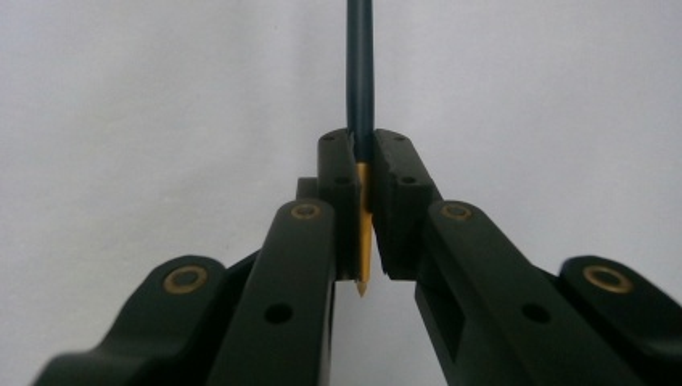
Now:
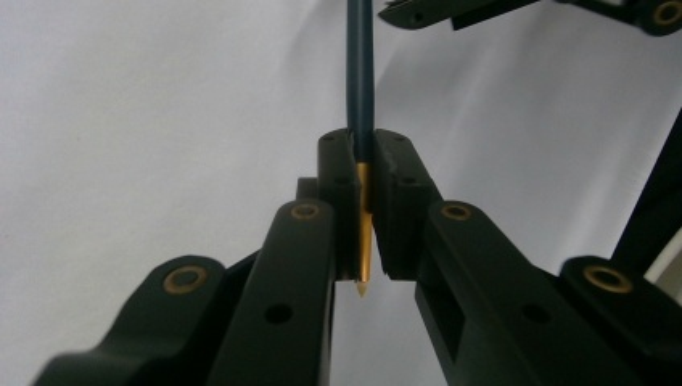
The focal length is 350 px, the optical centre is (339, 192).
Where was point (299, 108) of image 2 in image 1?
[462, 52]
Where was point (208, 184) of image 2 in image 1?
hidden
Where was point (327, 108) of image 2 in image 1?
[486, 58]
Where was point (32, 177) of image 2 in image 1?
[220, 49]
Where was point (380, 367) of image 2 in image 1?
hidden
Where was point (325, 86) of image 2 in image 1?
[488, 39]
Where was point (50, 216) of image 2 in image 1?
[226, 86]
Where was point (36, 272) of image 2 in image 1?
[200, 133]
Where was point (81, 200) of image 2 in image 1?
[255, 79]
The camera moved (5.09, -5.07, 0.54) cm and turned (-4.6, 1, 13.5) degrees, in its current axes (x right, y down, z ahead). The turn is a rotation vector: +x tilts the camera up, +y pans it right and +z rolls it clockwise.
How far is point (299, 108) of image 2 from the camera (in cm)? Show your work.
In image 1: (462, 52)
Lens distortion: small
Without the rotation = (462, 52) rotated by (4.6, -1, -13.5) degrees = (419, -6)
Parallax in x = 419 − 299 = 120 px
Pixels from centre = 419 − 339 = 80 px
Depth = (focal length × move right − pixels from centre × move ahead) ÷ parallax = (350 × 5.09 − 80 × 0.54) ÷ 120 = (1781.5 − 43.2) ÷ 120 = 1738.3 ÷ 120 = 14.5 cm
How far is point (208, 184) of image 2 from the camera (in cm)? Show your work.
In image 1: hidden, so can't triangulate
Depth ≈ 13.8 cm
